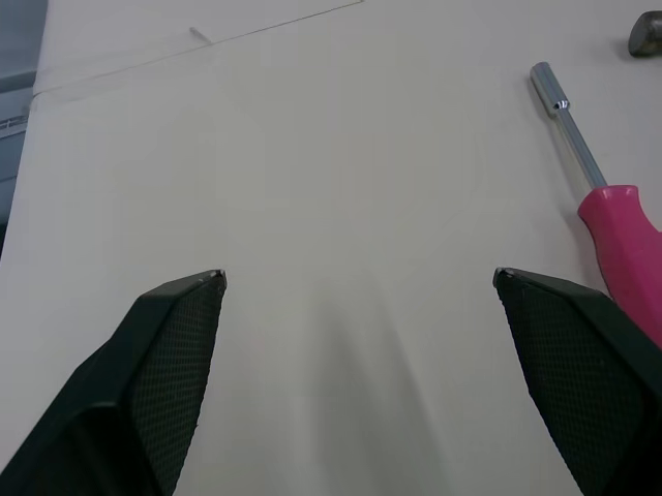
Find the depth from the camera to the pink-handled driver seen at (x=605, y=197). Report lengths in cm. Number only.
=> 16.4
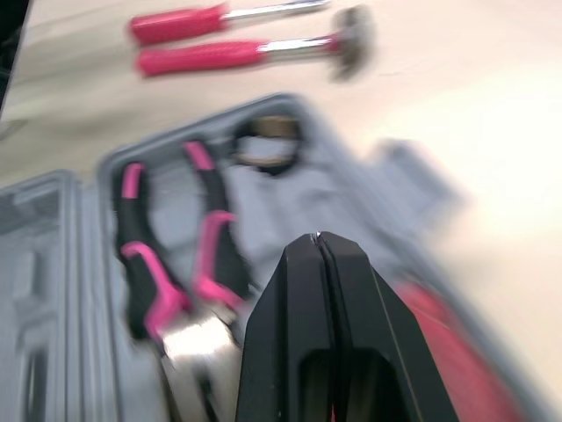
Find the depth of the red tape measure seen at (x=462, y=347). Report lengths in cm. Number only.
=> 10.9
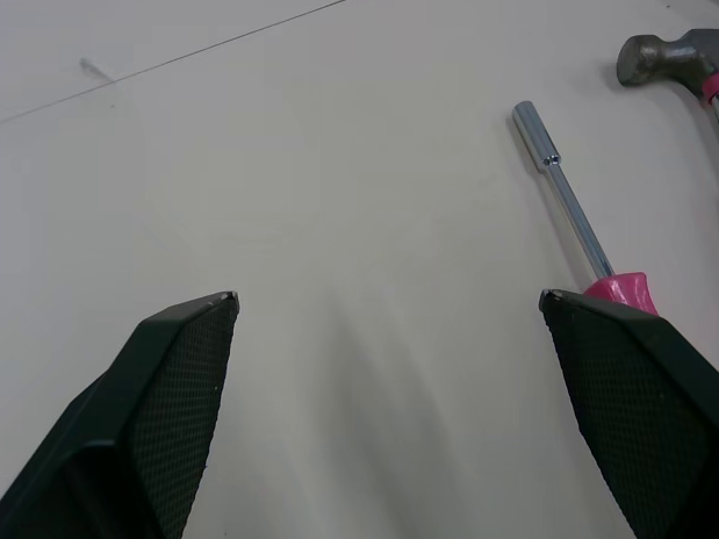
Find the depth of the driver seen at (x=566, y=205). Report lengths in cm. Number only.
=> 18.0
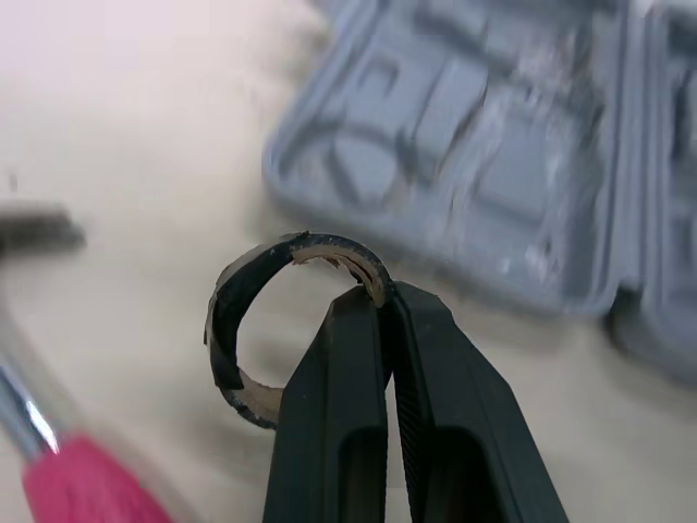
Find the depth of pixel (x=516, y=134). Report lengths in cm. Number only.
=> 16.4
